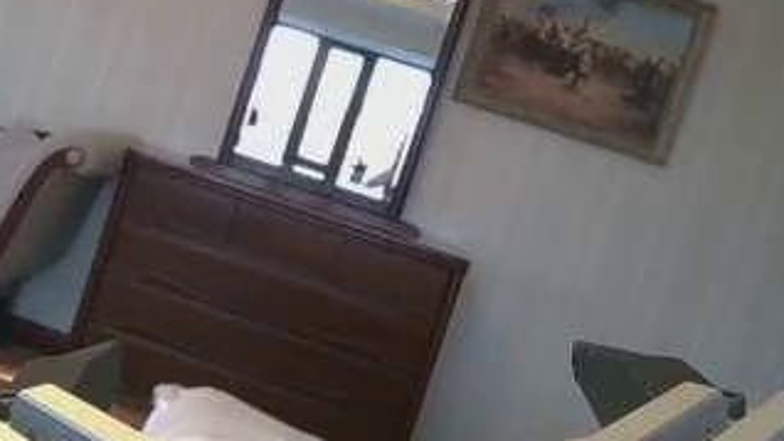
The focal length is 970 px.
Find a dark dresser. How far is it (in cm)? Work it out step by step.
Position in the image: (279, 299)
Edges: (99, 255), (434, 358)
Size in pixels = √((434 - 99)² + (358 - 255)²) = 350 px
Actual size ≈ 111.5 cm
Distance from the camera = focal length · actual size / size in pixels = 970 · 111.5 / 350 = 309.0 cm
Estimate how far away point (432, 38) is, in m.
3.492
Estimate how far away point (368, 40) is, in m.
3.509
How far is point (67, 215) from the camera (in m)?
3.206
